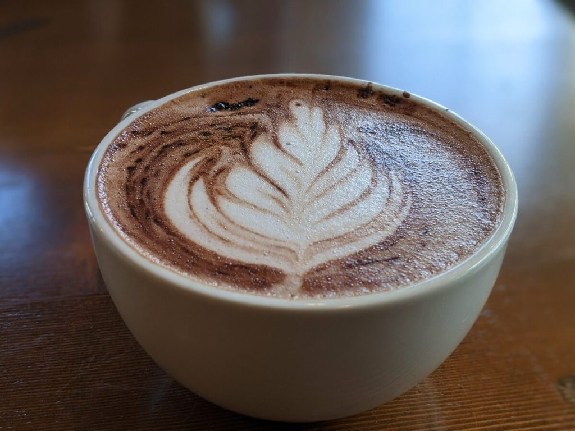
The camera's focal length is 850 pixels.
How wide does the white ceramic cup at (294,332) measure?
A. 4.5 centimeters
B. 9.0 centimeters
B. 9.0 centimeters
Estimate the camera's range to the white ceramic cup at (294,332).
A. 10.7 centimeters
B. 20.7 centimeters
B. 20.7 centimeters
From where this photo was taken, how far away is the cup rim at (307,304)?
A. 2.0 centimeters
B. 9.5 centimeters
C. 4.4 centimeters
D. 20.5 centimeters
D. 20.5 centimeters
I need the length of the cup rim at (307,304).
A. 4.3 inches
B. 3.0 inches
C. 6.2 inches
A. 4.3 inches
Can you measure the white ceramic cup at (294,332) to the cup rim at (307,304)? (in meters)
0.008 meters.
